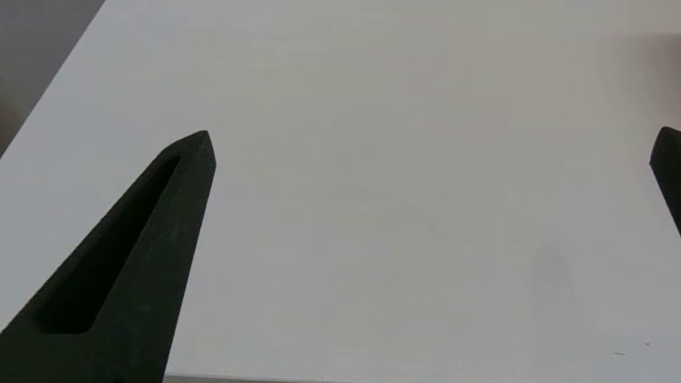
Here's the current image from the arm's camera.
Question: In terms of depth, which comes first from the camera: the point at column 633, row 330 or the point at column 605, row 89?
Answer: point at column 633, row 330

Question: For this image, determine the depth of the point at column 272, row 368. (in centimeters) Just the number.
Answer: 28.2

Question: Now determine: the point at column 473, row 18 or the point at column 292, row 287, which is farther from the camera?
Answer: point at column 473, row 18

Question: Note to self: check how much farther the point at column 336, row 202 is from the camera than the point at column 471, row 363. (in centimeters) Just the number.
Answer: 6.8

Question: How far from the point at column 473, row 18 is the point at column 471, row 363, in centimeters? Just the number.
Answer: 29.3

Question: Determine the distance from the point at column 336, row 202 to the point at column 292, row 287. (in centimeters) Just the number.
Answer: 6.1

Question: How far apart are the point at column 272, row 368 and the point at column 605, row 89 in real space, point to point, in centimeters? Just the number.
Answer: 29.9

